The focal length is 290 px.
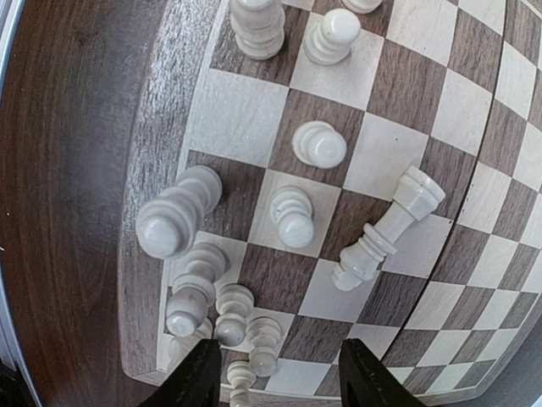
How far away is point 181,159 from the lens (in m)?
0.102

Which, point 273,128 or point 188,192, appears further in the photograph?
point 273,128

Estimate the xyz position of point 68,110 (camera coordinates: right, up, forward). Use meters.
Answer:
(-0.106, 0.046, 0.115)

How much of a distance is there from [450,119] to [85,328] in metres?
0.243

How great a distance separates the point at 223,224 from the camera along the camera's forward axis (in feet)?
0.362

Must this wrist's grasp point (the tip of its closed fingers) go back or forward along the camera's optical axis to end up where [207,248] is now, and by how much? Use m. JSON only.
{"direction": "forward", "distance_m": 0.017}

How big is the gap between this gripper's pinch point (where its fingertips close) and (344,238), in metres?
0.052

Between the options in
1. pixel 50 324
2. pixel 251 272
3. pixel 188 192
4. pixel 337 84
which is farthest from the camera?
pixel 50 324

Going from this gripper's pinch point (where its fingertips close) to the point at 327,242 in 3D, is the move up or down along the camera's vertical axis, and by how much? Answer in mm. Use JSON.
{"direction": "up", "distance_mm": 38}

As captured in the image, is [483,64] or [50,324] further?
[50,324]

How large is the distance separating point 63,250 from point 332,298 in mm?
153

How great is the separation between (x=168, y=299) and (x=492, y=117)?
0.557 feet

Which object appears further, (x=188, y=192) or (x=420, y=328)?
(x=420, y=328)

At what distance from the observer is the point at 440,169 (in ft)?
0.349

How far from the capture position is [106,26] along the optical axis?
10.5 cm

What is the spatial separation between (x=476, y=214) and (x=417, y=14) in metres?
0.093

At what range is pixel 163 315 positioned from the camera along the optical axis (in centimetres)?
12.3

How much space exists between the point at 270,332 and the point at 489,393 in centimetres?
30.5

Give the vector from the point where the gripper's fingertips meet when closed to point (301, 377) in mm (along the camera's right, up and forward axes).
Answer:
(13, -42, 46)

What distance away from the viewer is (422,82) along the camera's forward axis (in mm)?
96

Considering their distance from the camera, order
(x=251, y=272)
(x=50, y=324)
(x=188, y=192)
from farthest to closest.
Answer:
(x=50, y=324) > (x=251, y=272) > (x=188, y=192)

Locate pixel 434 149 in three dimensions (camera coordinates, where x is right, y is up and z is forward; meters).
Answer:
(0.065, 0.021, 0.104)

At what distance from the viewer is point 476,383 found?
160 mm

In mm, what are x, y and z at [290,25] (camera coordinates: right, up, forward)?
(5, 63, 90)

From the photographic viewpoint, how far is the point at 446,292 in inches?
4.95

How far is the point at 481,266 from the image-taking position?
0.404 ft

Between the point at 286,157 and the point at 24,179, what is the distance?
0.501 feet
